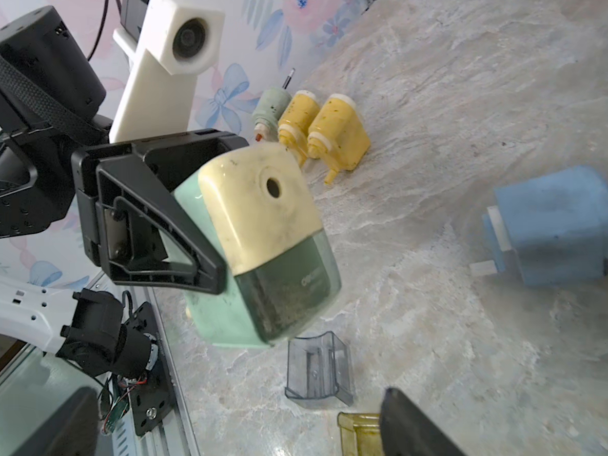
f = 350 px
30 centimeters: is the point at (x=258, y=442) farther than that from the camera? Yes.
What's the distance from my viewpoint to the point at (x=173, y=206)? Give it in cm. I'd say 14.8 centimeters.
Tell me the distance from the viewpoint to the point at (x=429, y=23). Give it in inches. Somewhere near 23.8 inches.
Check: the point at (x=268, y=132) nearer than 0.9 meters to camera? Yes.
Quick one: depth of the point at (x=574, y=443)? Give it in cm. I'd estimate 28.3 centimeters.
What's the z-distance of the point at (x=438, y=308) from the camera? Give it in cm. Maybe 36.8 centimeters.
